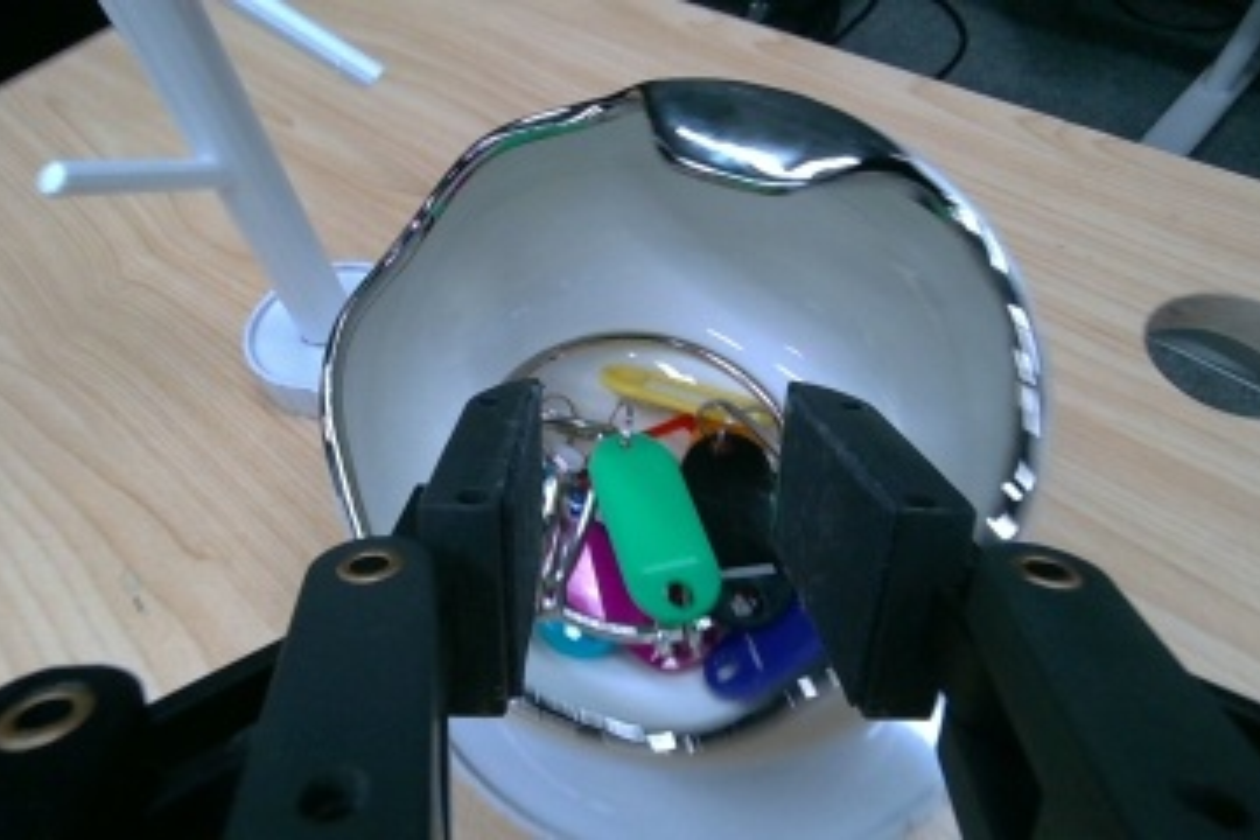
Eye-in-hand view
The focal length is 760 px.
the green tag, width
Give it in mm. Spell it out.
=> Twenty millimetres
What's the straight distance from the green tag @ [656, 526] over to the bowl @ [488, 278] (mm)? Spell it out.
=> Seventy-one millimetres
